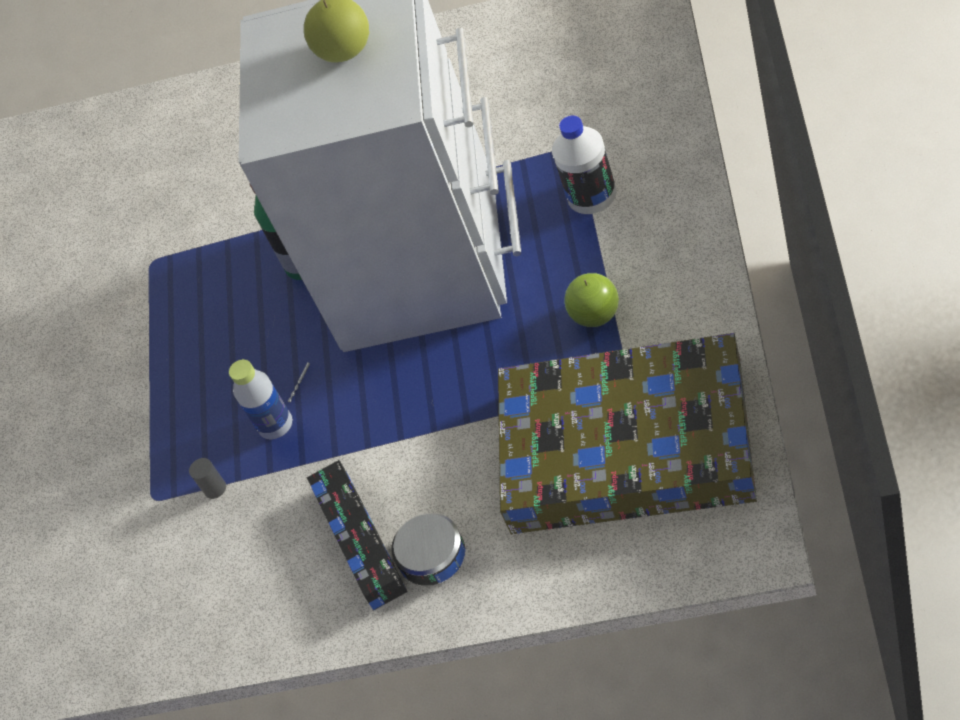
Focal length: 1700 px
The cylinder at (x=207, y=478) has a depth from the camera of 7 ft.
The picture puts point (x=367, y=66) at a depth of 7 ft.
The depth at the box at (x=624, y=435) is 7 ft.
When point (x=747, y=206) and point (x=569, y=294) are compared by camera distance, the farther is point (x=747, y=206).
Looking through the camera, the can at (x=428, y=549) is about 7 ft away.
Point (x=441, y=556) sits 7 ft from the camera.
